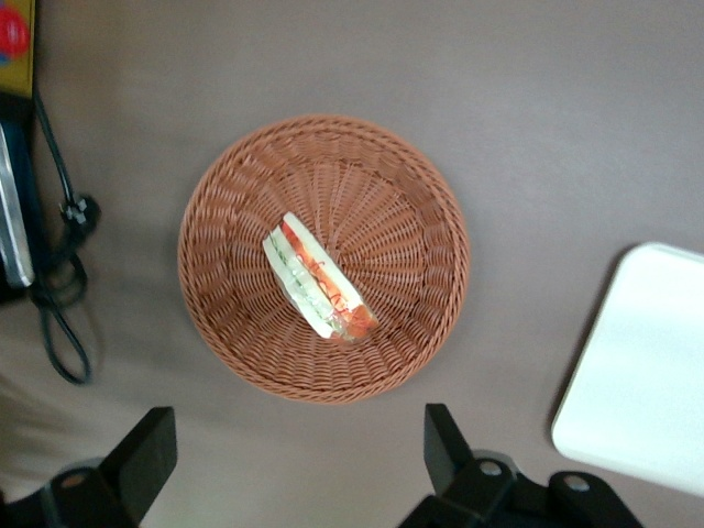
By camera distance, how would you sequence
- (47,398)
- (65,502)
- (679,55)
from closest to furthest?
(65,502) → (679,55) → (47,398)

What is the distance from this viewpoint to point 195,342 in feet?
1.67

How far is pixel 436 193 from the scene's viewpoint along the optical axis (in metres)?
0.41

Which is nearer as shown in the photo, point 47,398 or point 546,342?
point 546,342

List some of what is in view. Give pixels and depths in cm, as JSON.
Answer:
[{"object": "round woven wicker basket", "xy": [326, 259], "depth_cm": 39.4}, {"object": "triangular sandwich", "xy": [317, 278], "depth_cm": 38.9}]

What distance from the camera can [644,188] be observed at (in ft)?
1.48

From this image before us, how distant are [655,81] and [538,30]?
13.0cm

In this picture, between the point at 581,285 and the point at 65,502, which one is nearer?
the point at 65,502

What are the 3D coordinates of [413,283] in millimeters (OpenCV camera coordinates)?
(64, 15, 471)

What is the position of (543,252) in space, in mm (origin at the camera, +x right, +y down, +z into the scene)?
(208, -19, 468)

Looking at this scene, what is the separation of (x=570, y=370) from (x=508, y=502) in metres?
0.46

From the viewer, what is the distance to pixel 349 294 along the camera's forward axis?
0.36m

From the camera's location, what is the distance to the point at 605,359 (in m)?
0.48

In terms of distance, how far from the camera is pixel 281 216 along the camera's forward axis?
461 millimetres

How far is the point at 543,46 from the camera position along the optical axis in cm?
42.9

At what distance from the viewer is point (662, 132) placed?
1.440 ft

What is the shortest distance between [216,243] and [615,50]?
45.5cm

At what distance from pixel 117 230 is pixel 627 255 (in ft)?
1.87
